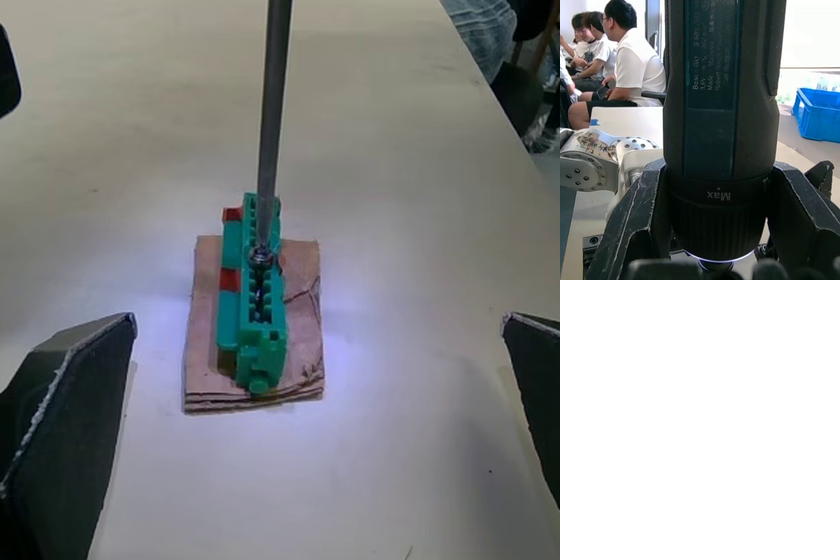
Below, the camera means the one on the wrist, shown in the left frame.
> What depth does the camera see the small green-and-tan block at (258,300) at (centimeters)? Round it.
11cm.
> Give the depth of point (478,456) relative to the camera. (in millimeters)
104mm.
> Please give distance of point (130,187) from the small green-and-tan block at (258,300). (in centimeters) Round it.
7cm.
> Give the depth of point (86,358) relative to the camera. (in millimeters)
78mm.
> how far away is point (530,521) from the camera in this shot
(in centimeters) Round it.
9cm.
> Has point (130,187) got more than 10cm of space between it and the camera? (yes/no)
Yes.
